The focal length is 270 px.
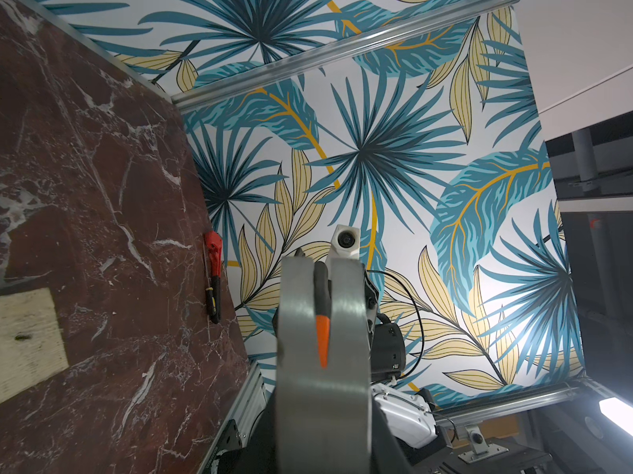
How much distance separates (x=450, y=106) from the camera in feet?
2.344

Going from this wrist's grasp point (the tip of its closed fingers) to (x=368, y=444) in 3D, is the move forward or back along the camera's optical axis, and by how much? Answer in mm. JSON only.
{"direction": "back", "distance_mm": 32}

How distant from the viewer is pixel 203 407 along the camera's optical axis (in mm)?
524

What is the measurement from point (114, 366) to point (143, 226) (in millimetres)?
219

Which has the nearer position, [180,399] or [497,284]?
[180,399]

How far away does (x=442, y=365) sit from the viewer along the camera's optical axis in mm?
774

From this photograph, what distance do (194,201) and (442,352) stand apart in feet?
2.585

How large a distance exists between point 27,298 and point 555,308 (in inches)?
41.80

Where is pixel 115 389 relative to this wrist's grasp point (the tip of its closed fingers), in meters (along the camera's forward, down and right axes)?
(0.261, 0.139, -0.267)

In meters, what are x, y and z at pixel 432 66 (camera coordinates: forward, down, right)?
(0.713, -0.431, 0.313)

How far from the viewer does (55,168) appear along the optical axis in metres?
0.349

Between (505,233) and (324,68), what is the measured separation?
0.655 metres

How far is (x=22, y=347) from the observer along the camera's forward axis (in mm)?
240

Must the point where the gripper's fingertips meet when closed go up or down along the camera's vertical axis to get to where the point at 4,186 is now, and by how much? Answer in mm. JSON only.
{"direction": "up", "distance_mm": 101}

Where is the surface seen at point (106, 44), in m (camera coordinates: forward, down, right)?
(0.513, -0.344, -0.400)

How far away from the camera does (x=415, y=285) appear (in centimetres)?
75.6

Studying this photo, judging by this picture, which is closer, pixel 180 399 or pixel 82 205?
pixel 82 205

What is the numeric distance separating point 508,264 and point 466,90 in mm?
461

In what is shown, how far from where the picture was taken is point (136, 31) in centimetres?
50.5

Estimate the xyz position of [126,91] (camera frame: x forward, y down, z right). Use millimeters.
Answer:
(521, -265, -369)

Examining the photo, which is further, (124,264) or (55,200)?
(124,264)

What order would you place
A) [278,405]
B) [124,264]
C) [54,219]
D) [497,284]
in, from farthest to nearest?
[497,284] > [124,264] > [54,219] > [278,405]

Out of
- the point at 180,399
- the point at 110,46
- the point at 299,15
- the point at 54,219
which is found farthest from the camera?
the point at 299,15

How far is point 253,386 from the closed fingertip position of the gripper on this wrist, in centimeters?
75.6

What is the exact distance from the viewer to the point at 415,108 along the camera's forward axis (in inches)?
28.41

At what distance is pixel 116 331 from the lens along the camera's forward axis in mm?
379

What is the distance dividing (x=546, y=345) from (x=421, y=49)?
84.7 cm
